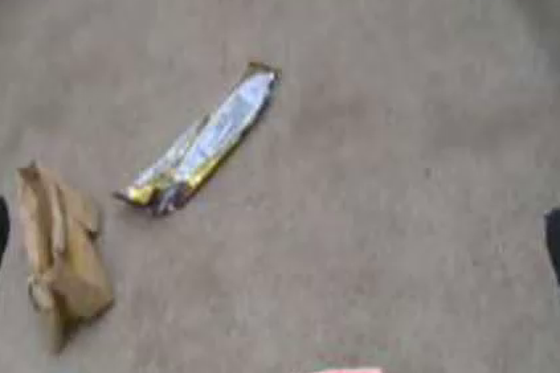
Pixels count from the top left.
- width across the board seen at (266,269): Not in view
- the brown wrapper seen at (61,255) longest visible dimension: 6.0 in
